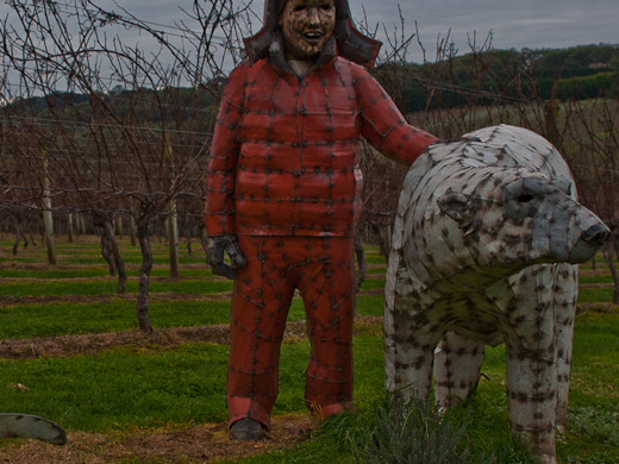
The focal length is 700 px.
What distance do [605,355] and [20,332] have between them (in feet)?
24.1

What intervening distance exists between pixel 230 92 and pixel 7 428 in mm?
2270

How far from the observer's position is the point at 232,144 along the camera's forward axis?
4125 mm

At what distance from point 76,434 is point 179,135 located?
236 inches

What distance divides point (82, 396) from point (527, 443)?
3436mm

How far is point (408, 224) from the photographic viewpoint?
3423mm

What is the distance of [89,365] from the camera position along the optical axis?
22.3 ft

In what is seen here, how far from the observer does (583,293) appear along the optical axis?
18285 mm

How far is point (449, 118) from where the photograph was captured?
11153 millimetres

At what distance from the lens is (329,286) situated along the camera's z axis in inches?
162

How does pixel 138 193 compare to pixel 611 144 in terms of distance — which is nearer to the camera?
pixel 138 193

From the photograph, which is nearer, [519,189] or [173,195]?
[519,189]

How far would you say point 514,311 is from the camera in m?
3.36

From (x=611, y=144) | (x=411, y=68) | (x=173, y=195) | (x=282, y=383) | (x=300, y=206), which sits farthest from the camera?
(x=611, y=144)

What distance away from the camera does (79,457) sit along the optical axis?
3729mm

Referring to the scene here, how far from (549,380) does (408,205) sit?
109 cm

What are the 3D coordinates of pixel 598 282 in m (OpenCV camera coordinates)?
(8.54, 1.52, 22.07)

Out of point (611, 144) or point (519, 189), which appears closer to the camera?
point (519, 189)

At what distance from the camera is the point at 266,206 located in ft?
13.2

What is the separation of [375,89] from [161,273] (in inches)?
611

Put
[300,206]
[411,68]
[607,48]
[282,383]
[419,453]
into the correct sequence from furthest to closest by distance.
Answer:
1. [607,48]
2. [411,68]
3. [282,383]
4. [300,206]
5. [419,453]

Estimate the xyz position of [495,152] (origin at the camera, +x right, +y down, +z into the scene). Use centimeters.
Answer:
(89, -38, 354)

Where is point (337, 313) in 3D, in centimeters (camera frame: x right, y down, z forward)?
(16, 47, 413)
